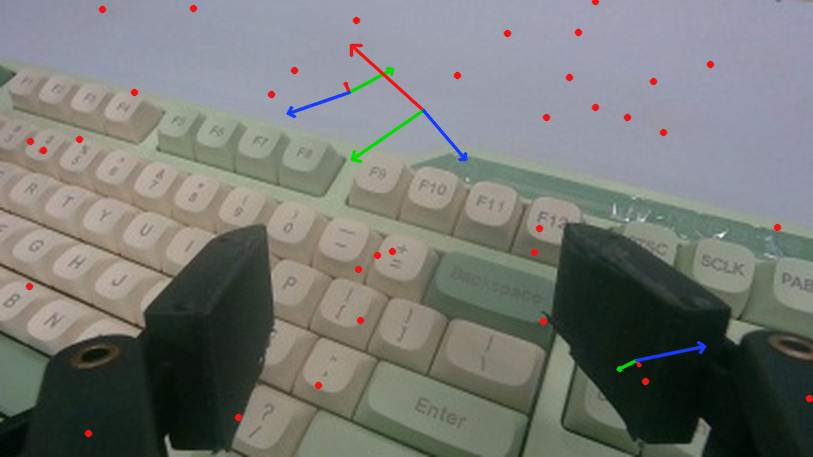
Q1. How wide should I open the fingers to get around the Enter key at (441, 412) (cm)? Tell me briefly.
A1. Something like 1.6cm.

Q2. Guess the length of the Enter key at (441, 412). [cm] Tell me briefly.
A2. Approximately 4.0cm.

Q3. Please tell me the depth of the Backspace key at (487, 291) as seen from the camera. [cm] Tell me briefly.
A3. 13.0cm or so.

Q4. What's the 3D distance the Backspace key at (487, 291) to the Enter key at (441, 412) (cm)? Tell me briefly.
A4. Roughly 3.5cm.

